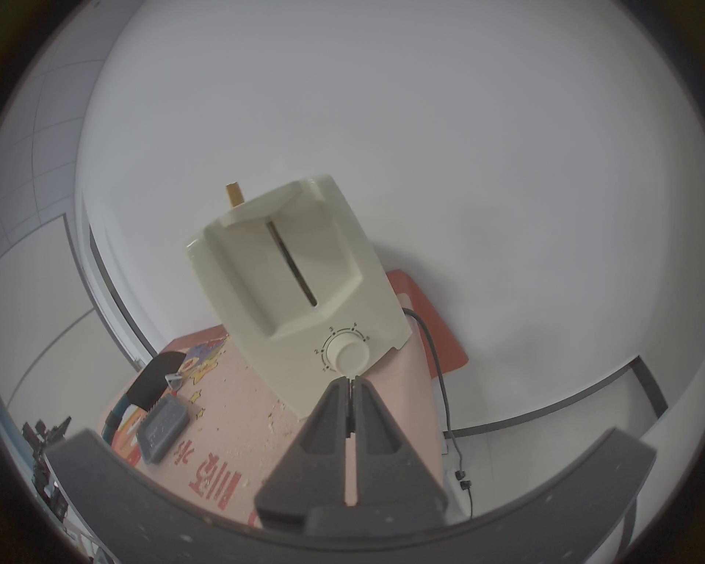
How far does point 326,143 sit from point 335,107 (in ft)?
0.20

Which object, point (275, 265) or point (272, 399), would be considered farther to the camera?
point (272, 399)

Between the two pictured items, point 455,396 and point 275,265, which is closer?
point 275,265

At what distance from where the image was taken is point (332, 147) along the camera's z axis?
10.45 inches

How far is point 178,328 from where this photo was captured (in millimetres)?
714

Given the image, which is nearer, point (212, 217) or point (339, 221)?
point (339, 221)

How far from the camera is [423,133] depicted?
0.22m

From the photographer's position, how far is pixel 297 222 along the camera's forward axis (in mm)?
123

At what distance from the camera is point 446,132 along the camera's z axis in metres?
0.21

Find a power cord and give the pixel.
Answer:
(444, 394)

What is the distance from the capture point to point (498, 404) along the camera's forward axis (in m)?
0.40

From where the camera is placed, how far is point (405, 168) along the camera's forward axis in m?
0.26

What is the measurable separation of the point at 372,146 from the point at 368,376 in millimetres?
302

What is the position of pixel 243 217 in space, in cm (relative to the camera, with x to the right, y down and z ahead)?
(-6.8, -4.0, 10.7)

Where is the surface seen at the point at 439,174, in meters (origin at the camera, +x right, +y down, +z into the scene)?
(0.130, -0.158, 0.245)

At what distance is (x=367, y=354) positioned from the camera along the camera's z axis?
136 millimetres

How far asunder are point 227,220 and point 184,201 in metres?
0.49

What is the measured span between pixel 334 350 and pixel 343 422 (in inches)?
2.69
